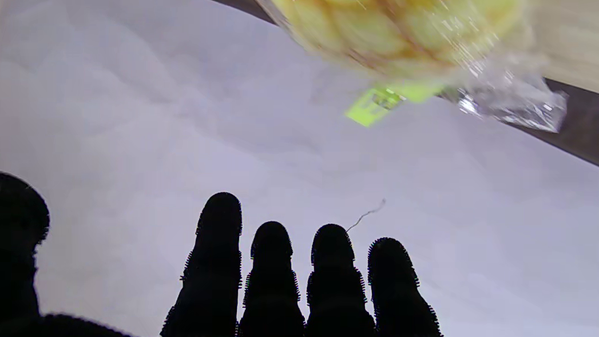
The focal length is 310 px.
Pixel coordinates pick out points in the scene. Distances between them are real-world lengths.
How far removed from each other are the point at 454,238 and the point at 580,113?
0.19 meters

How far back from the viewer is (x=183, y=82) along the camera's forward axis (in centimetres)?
50.4

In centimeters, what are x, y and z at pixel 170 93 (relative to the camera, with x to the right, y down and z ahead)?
(-21.9, -12.7, 51.4)

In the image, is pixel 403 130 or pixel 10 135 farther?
pixel 10 135

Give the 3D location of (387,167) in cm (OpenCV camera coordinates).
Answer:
(11.8, -0.2, 43.3)

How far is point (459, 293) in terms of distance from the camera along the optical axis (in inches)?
16.51

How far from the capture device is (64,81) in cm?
60.0

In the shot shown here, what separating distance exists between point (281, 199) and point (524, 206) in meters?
0.31

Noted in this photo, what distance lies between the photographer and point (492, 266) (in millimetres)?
408

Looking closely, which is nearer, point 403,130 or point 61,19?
point 403,130

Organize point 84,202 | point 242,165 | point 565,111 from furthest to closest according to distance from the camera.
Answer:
point 84,202
point 242,165
point 565,111

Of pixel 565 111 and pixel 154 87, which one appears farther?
pixel 154 87

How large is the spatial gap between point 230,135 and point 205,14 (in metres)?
0.20

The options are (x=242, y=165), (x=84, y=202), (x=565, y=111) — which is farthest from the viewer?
(x=84, y=202)

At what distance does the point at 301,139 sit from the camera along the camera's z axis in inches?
17.95

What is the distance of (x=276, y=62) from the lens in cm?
45.0

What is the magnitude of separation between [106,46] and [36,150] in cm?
31.1

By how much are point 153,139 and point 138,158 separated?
50mm

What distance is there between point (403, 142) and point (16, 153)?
2.757ft

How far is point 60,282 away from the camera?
2.115 ft

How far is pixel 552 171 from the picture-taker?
37.8 cm

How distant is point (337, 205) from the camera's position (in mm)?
449

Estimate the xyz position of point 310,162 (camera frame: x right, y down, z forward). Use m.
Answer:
(0.016, -0.009, 0.455)
